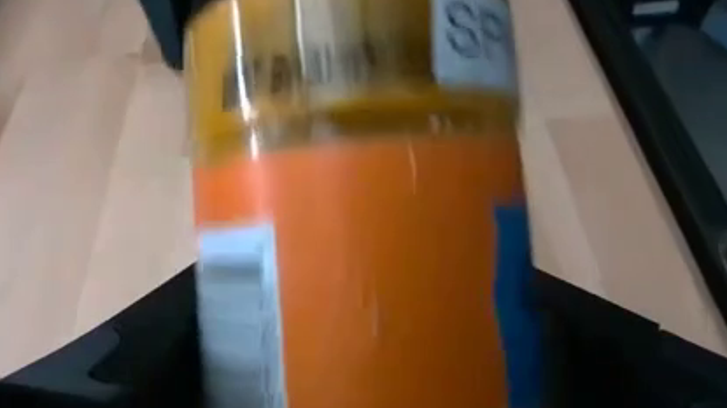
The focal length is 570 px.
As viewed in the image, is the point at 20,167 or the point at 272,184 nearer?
the point at 272,184

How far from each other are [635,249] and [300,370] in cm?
30.4

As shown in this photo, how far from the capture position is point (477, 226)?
0.218 feet

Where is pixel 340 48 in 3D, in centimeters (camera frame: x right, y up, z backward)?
(-0.3, 1.7, -6.2)

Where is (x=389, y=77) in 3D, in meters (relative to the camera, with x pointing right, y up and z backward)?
(0.003, 0.014, -0.063)

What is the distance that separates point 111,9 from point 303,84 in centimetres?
49.5

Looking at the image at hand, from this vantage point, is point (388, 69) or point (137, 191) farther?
point (137, 191)

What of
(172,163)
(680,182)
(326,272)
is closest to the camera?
(326,272)

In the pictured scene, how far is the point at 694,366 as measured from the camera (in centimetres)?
6.9

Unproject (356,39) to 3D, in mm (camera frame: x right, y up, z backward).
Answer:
(-1, 18, -62)

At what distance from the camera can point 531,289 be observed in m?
0.075

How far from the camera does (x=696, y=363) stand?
70 millimetres

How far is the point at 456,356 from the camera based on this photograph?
2.55 inches

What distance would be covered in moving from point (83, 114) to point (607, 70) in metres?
0.378

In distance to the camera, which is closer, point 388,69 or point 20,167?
point 388,69

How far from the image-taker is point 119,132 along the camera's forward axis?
387 millimetres

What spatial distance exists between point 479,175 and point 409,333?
20mm

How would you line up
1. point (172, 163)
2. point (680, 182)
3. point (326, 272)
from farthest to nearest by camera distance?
point (172, 163)
point (680, 182)
point (326, 272)

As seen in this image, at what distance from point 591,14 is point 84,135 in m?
0.385

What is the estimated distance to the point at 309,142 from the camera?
62 millimetres

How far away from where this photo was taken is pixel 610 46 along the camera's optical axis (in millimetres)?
416

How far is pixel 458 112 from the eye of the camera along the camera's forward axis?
66 mm

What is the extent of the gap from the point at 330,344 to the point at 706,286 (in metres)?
0.308
